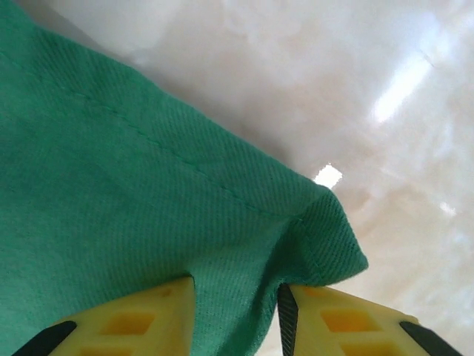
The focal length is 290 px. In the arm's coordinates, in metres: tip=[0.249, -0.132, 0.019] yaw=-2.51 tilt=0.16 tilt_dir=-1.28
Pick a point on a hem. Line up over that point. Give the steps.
Hem: at (167, 121)
Where the gripper would land: (238, 291)
Offset right in the image ≈ -0.020 m
Offset up in the image ≈ 0.053 m
Image right, in the arm's axes = (cos(yaw), sin(yaw)) = (cos(-2.51), sin(-2.51)) = (-0.807, -0.590)
Image up, in the arm's axes = (-sin(yaw), cos(yaw)) = (0.590, -0.807)
Move = offset right * image right + offset up * image up = -0.020 * (-0.807, -0.590) + 0.053 * (0.590, -0.807) = (0.047, -0.031) m
Goal = tip + move = (0.249, -0.132) + (0.047, -0.031) = (0.296, -0.163) m
Distance to move = sqrt(0.047^2 + (-0.031)^2) = 0.056 m
Lined up before moving (within 0.02 m)? 0.056 >= 0.02, so no
